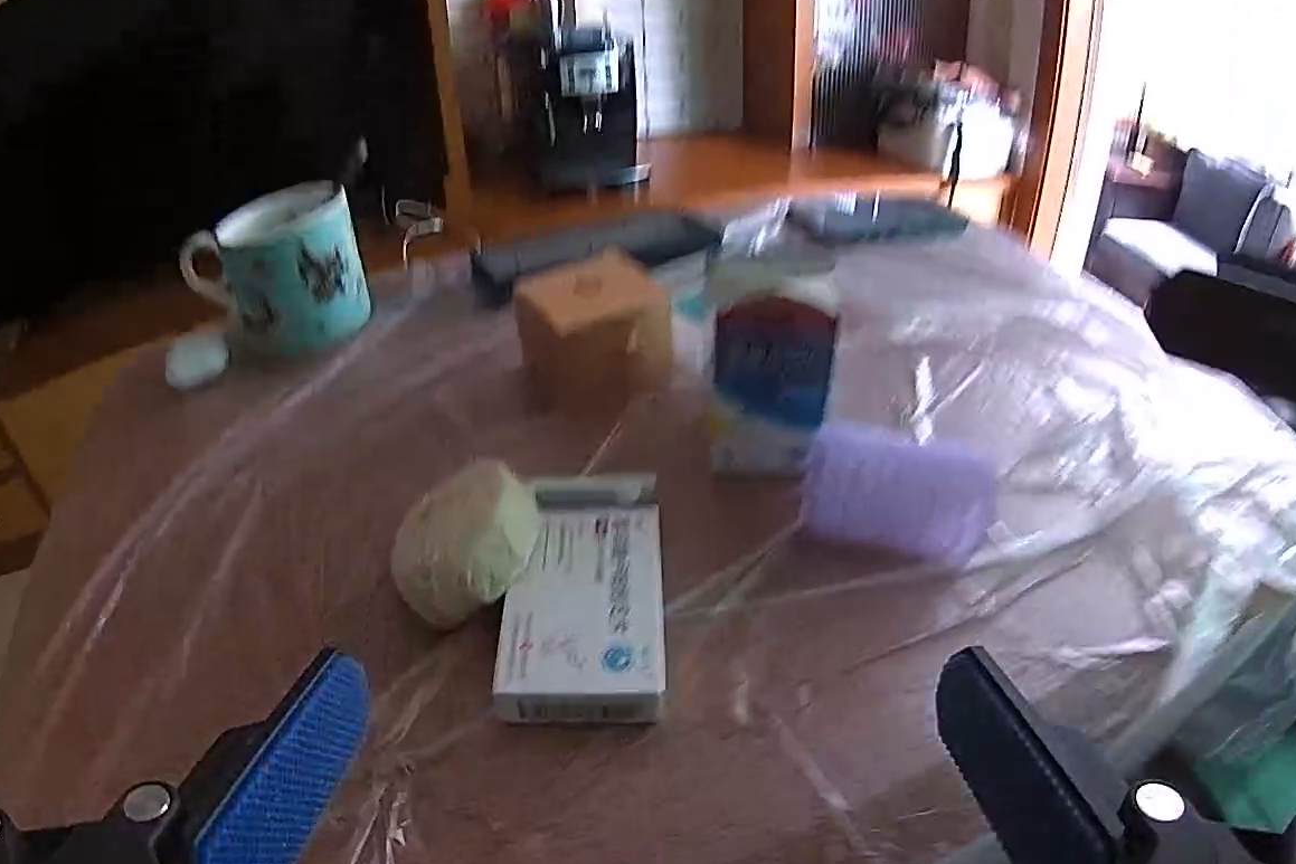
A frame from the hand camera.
> Which is the shorter object by length in real life, the teal mug or the pale yellow crumpled ball?
pale yellow crumpled ball
> For reaching the teal mug, does the pale yellow crumpled ball go up or down in the picture?
up
> Can you confirm whether the flat white box located at (583,614) is narrower than 7.6 cm? True or false?
True.
> one word, left or right: which side of the pale yellow crumpled ball is the blue-and-white carton located at (769,370) on in the picture?
right
